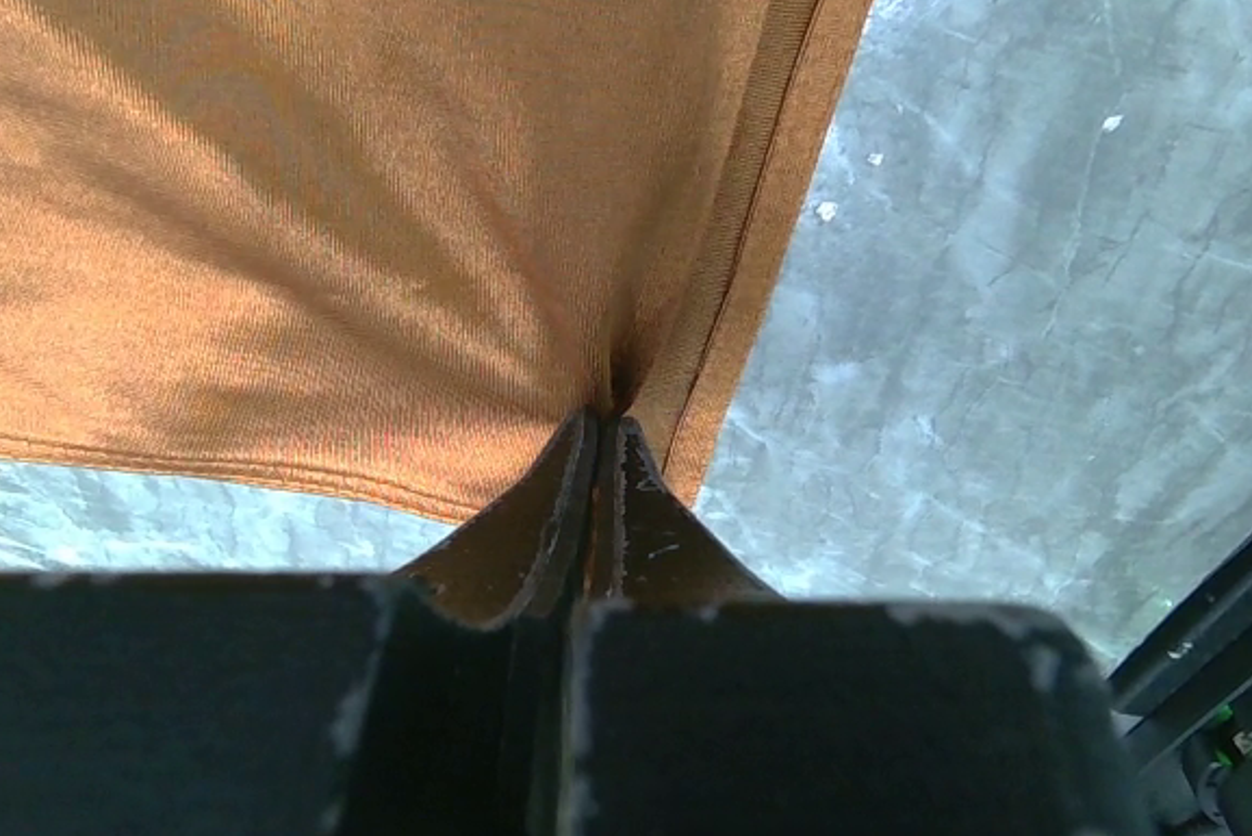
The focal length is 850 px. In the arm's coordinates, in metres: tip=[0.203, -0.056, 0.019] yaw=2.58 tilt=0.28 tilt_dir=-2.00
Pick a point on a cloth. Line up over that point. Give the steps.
Cloth: pixel (387, 133)
Where the gripper would land: (613, 391)
Gap right in the image: about -0.035 m
Gap up in the image: about 0.050 m
Image right, in the arm's axes = (cos(yaw), sin(yaw)) = (cos(2.58), sin(2.58)) = (-0.846, 0.533)
Image up, in the arm's axes = (-sin(yaw), cos(yaw)) = (-0.533, -0.846)
Move = gap right * image right + gap up * image up = -0.035 * (-0.846, 0.533) + 0.050 * (-0.533, -0.846) = (0.003, -0.061) m
New position = tip + move = (0.203, -0.056) + (0.003, -0.061) = (0.206, -0.117) m
Distance to move = sqrt(0.003^2 + (-0.061)^2) = 0.061 m
Lined up already (within 0.02 m)? 0.061 >= 0.02, so no
